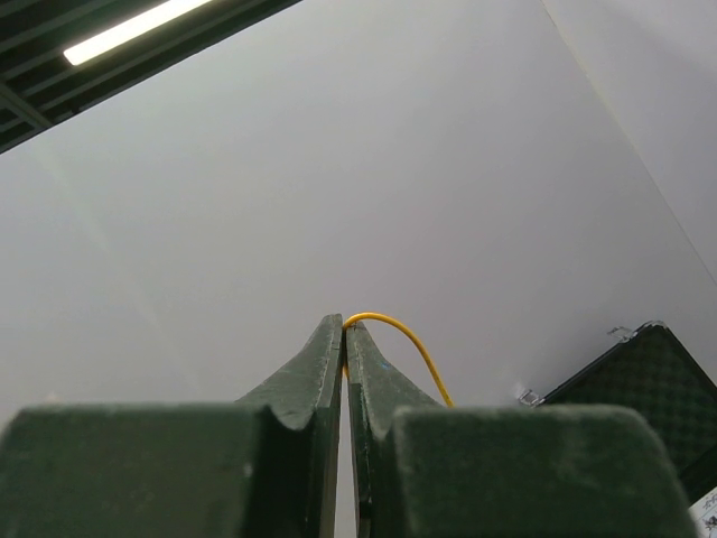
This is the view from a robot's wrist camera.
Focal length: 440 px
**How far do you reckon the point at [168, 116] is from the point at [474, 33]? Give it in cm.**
51.0 cm

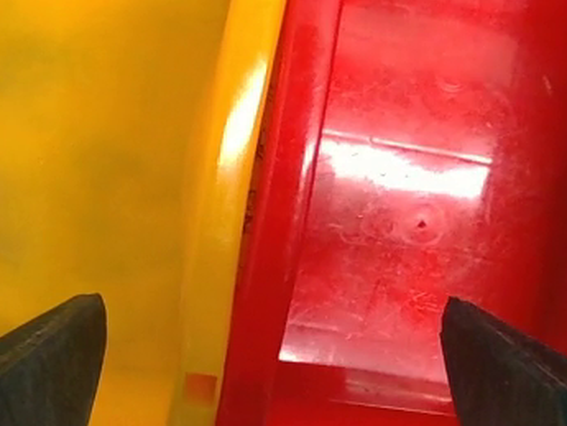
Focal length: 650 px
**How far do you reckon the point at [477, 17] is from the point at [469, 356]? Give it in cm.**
11.9 cm

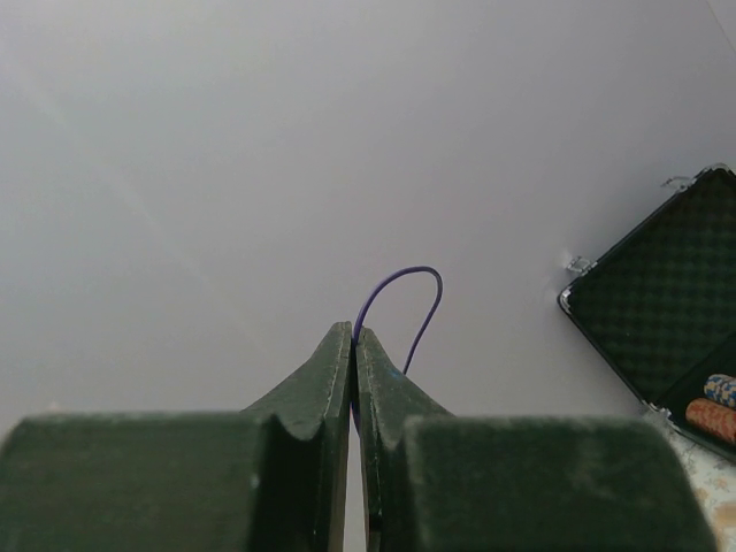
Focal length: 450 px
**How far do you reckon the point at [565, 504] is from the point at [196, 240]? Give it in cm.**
57.2 cm

